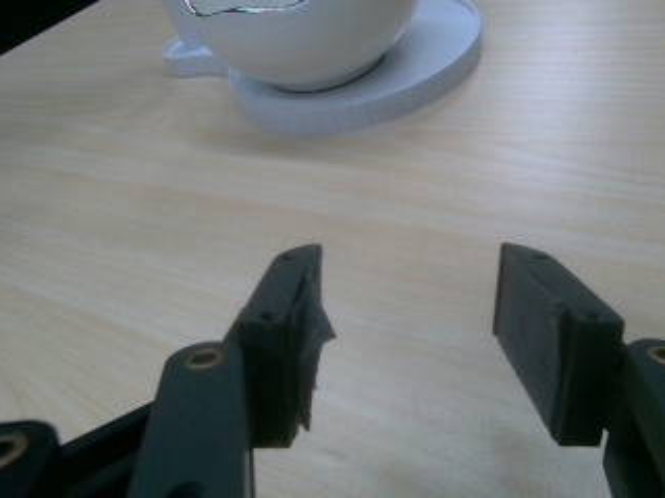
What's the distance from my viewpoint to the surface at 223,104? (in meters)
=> 0.315 meters
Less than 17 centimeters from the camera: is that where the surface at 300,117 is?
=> no
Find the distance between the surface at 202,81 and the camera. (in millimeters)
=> 347 millimeters
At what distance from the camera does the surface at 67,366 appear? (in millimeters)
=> 196 millimeters
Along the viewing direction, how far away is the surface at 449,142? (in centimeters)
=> 22.2 centimeters
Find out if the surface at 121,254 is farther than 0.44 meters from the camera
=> no
